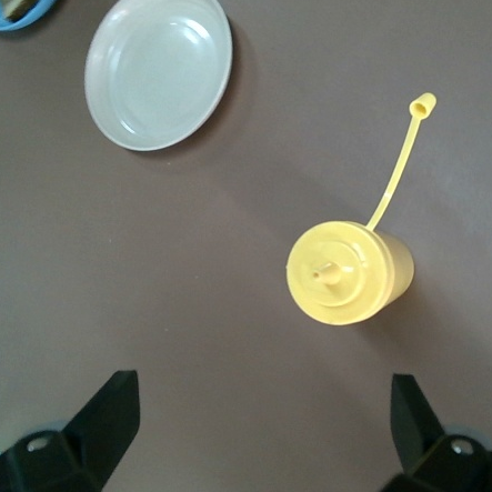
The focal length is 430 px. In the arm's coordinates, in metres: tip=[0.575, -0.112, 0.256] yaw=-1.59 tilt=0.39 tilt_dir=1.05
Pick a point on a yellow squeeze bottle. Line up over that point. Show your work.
Yellow squeeze bottle: at (347, 269)
Going straight down, the gripper lands at: (375, 306)
Gap right in the picture ≈ 0.011 m (measured parallel to the ground, though from here the point appears left of the landing spot)
Gap up in the picture ≈ 0.040 m
Picture right, in the arm's axes = (cos(yaw), sin(yaw)) = (cos(-1.59), sin(-1.59)) = (-0.019, -1.000)
Picture up, in the arm's axes = (-sin(yaw), cos(yaw)) = (1.000, -0.019)
Move = gap right × picture right + gap up × picture up = 0.011 × (-0.019, -1.000) + 0.040 × (1.000, -0.019) = (0.040, -0.012) m
Target = tip + move = (0.575, -0.112) + (0.040, -0.012) = (0.615, -0.124) m
Length of the move = √(0.040² + (-0.012)²) = 0.042 m
Already lined up (within 0.02 m)? 0.042 ≥ 0.02, so no
